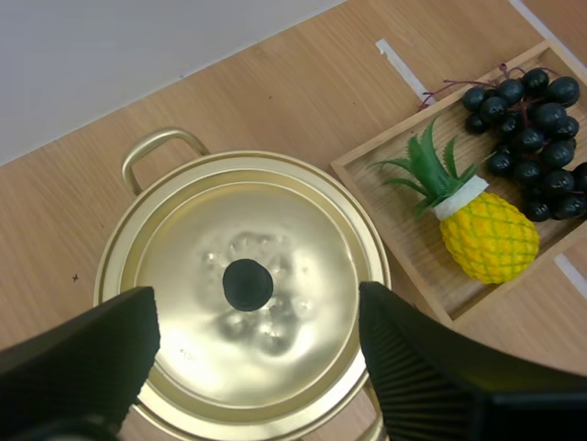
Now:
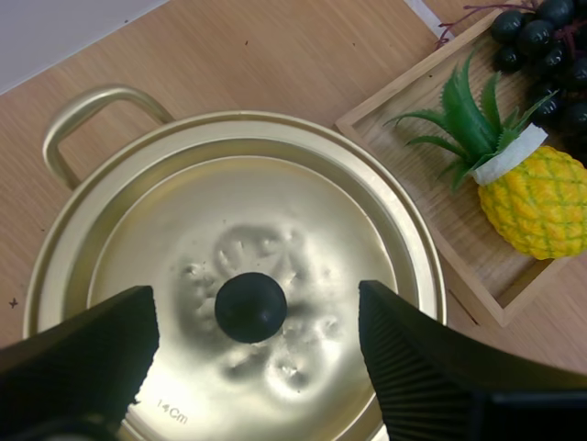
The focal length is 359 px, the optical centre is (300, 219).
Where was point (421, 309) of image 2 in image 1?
hidden
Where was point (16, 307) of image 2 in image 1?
[77, 281]
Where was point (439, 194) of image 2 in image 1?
[411, 225]
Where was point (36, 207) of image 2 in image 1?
[100, 208]
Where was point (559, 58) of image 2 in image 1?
[513, 126]
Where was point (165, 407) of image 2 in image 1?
[181, 350]
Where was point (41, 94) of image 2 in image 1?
[114, 125]
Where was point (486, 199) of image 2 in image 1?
[444, 232]
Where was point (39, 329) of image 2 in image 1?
[105, 286]
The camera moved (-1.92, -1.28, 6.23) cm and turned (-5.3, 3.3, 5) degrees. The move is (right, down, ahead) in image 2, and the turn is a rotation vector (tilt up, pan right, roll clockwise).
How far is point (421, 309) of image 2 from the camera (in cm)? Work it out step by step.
Same point in image 1: hidden, so can't triangulate
Depth by eye ≈ 15.7 cm
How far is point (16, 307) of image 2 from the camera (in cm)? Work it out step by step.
Same point in image 1: (77, 281)
Lens distortion: small
With the camera's turn undone = (77, 281) rotated by (5.3, -3.3, -5) degrees = (56, 269)
Disparity in x = 56 − 16 = 40 px
Pixels from centre = 56 − 300 = -244 px
Depth = (focal length × move right − pixels from centre × move ahead) ÷ disparity = (359 × (-1.92) − (-244) × 6.23) ÷ 40 = (-689.28 − (-1520.12)) ÷ 40 = 830.84 ÷ 40 = 20.8 cm
